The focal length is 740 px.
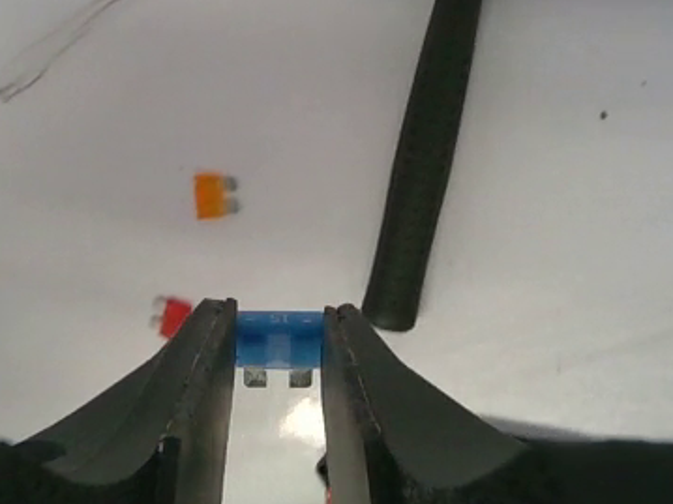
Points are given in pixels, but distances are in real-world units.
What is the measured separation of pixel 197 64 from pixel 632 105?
0.167 metres

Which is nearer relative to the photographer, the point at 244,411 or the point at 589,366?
the point at 589,366

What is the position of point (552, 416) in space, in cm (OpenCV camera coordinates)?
(7.7, 5.9, 27.2)

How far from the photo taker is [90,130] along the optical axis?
1.076ft

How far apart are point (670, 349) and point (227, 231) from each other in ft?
0.564

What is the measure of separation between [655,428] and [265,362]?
167 mm

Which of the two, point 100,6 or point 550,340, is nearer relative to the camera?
point 550,340

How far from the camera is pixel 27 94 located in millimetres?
339

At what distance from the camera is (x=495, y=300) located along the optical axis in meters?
0.271

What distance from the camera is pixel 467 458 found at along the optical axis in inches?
2.93

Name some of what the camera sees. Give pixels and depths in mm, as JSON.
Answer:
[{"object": "blue fuse", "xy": [280, 338], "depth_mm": 150}]

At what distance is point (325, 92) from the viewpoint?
0.921ft

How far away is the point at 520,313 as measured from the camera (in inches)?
10.59

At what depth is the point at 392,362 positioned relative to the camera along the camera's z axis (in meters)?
0.109

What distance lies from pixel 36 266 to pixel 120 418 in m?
0.299

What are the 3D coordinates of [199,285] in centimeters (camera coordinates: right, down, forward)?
(-6.0, 1.5, 32.0)

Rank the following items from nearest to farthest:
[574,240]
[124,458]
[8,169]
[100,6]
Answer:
[124,458] → [574,240] → [100,6] → [8,169]

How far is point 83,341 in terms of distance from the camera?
0.353 meters
